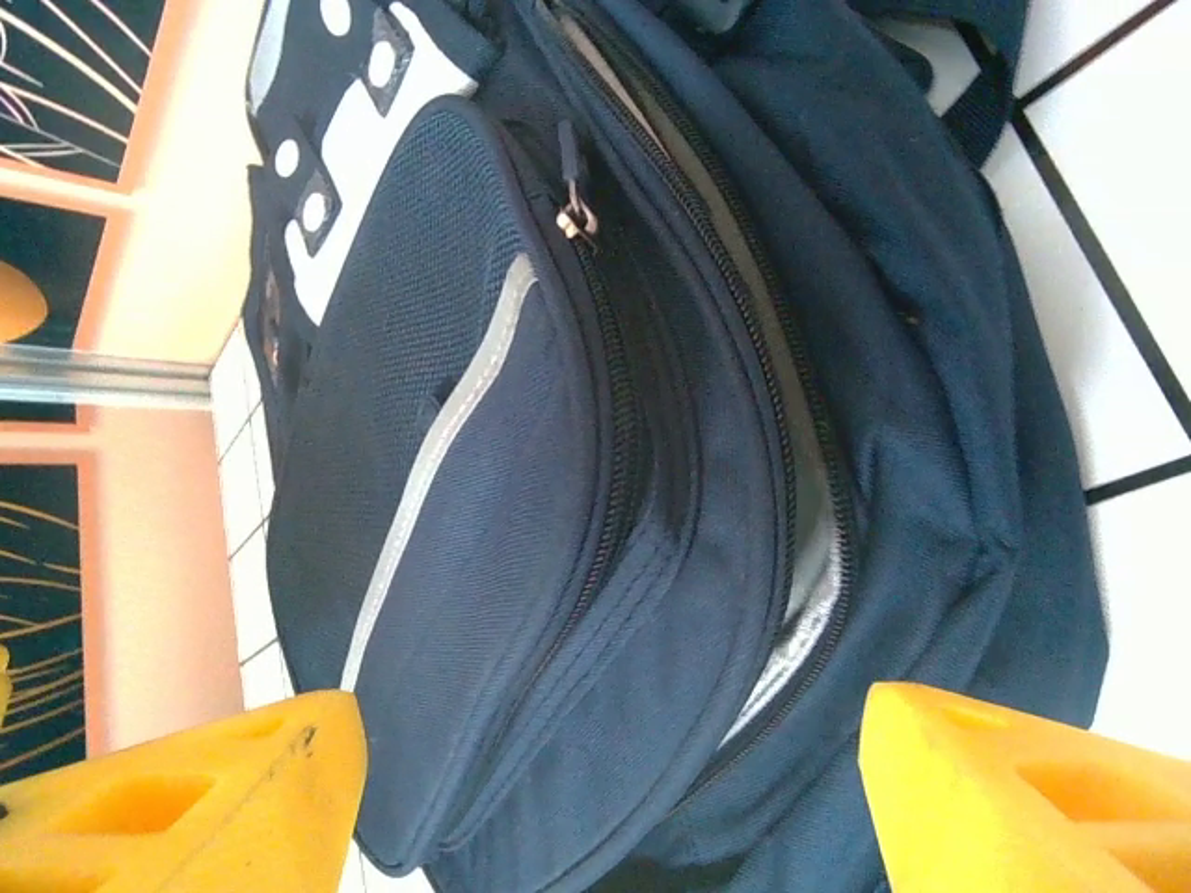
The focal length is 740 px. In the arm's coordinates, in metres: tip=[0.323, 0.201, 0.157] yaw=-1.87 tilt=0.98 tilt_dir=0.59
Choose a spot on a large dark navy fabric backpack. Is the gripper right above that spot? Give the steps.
Large dark navy fabric backpack: at (672, 438)
Going straight down, the gripper lands at: (997, 624)
Gap right in the picture ≈ -0.035 m
Gap up in the picture ≈ 0.043 m
Picture right, in the arm's axes = (cos(yaw), sin(yaw)) = (cos(-1.87), sin(-1.87)) = (-0.295, -0.956)
Picture up, in the arm's axes = (-sin(yaw), cos(yaw)) = (0.956, -0.295)
Move = gap right × picture right + gap up × picture up = -0.035 × (-0.295, -0.956) + 0.043 × (0.956, -0.295) = (0.051, 0.021) m
Goal = tip + move = (0.323, 0.201) + (0.051, 0.021) = (0.374, 0.222) m
Length of the move = √(0.051² + 0.021²) = 0.055 m
Lined up (within 0.02 m)? 0.055 ≥ 0.02, so no
